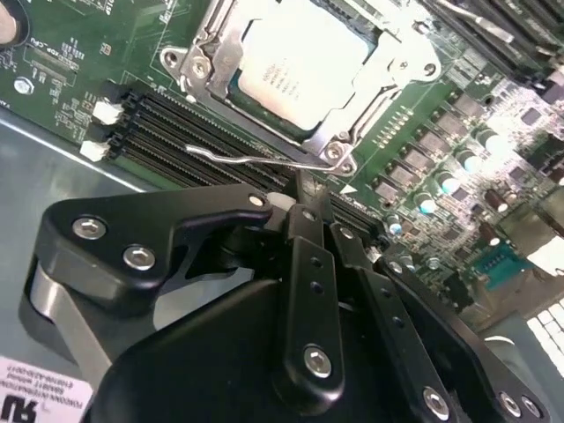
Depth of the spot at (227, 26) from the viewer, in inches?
Looks like 5.4in.
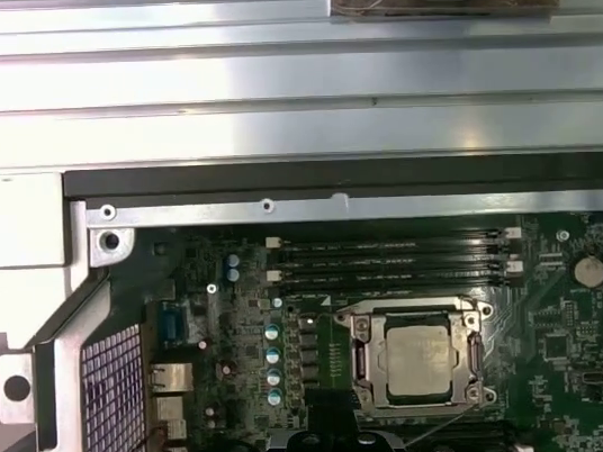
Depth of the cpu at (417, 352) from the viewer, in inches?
Looks like 11.0in.
